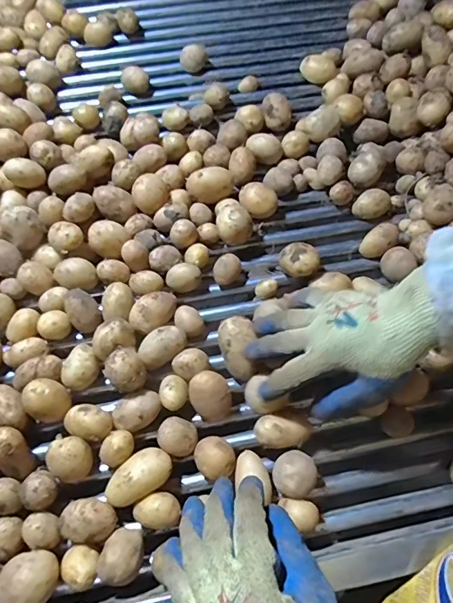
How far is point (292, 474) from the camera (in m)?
0.41
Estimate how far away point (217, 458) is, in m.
0.42
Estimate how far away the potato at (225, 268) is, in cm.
54.3
